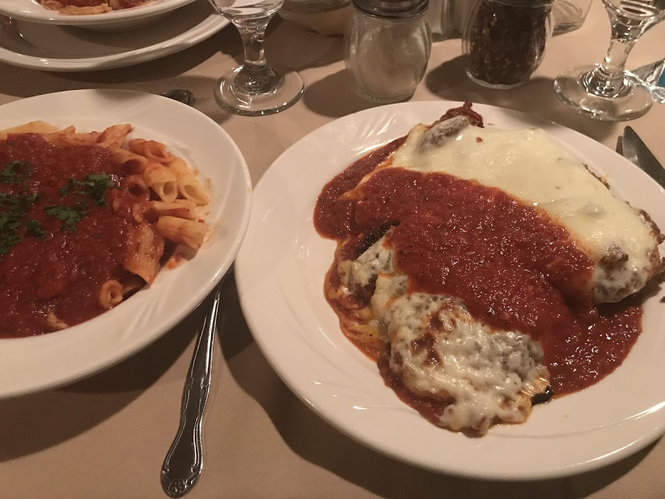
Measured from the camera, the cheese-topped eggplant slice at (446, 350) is 36.0cm away.
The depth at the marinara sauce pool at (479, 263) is 39.0cm.
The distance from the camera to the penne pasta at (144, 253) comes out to 39.2cm.
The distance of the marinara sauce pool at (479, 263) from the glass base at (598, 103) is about 24.4cm.
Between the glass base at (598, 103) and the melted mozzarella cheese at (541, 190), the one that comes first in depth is the melted mozzarella cheese.
